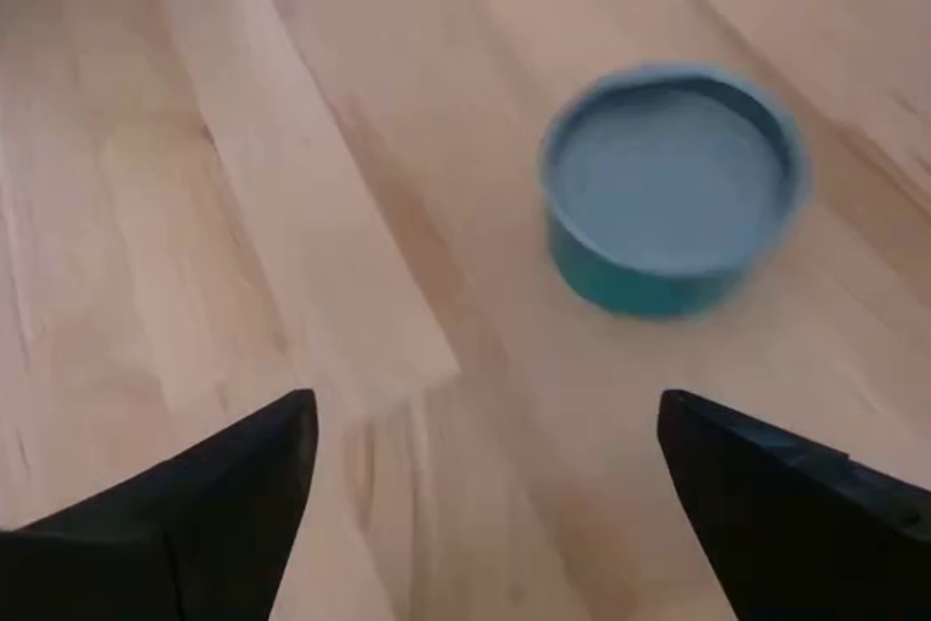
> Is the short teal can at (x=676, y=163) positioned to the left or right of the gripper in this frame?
right
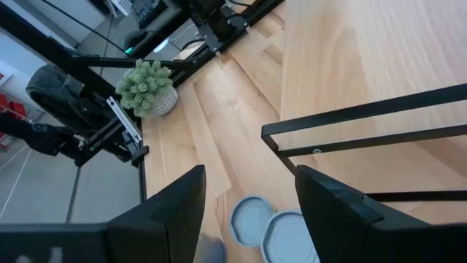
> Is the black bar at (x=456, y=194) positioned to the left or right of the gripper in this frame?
right
